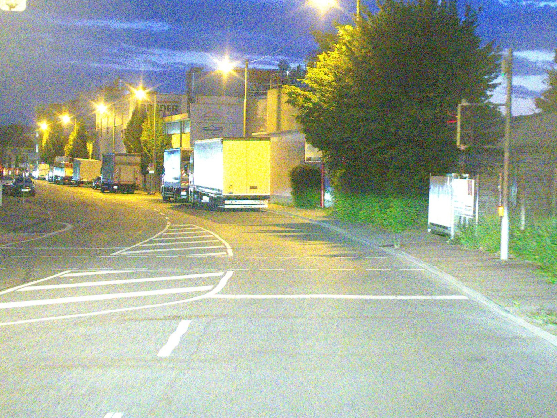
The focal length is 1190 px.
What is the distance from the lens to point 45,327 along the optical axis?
13523 millimetres

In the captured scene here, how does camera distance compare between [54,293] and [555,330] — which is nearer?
[555,330]

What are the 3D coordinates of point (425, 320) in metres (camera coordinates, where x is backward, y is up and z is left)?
(-14.91, -1.39, -1.84)

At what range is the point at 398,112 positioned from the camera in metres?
38.5

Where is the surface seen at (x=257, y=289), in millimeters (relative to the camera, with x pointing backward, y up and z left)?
(-19285, -1301, 333)

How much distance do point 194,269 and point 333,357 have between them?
1286 cm

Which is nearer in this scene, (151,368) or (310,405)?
(310,405)

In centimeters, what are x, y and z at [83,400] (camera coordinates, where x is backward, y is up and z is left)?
(-886, -141, 144)

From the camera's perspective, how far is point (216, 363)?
1092cm

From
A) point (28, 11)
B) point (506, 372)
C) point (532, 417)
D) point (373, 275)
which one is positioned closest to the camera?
point (532, 417)

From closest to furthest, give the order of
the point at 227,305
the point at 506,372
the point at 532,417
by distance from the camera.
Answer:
1. the point at 532,417
2. the point at 506,372
3. the point at 227,305

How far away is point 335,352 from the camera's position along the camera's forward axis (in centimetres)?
1169

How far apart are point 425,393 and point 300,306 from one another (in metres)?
7.23

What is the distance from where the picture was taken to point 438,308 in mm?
16329

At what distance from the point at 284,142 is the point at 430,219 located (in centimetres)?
3755

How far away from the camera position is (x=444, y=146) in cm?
3892

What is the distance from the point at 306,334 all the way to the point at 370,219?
33.2 m

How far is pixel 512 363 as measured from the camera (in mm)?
11055

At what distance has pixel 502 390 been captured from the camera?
955 cm

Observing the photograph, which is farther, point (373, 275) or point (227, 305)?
point (373, 275)

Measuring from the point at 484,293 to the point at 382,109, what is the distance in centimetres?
2394

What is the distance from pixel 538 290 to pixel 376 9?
23.9m

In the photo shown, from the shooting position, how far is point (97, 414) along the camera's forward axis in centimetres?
834
